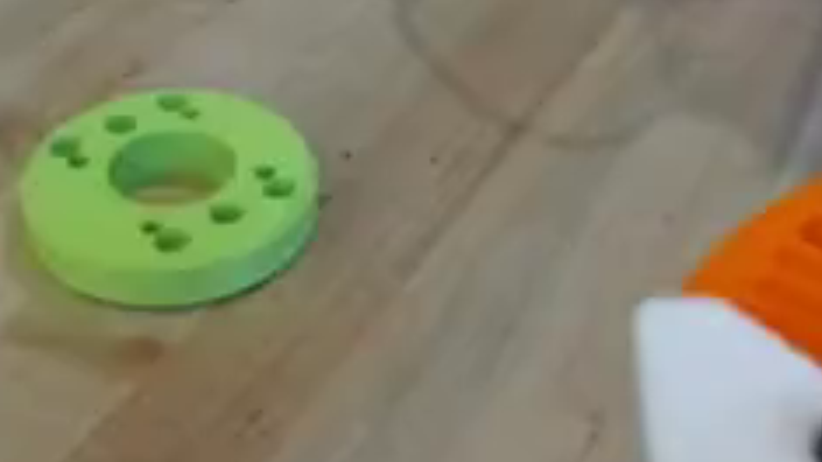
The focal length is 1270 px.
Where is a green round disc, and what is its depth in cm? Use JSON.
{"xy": [166, 190], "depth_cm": 41.0}
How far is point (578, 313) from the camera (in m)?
0.40
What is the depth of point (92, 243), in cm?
36.9
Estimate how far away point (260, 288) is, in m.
0.39
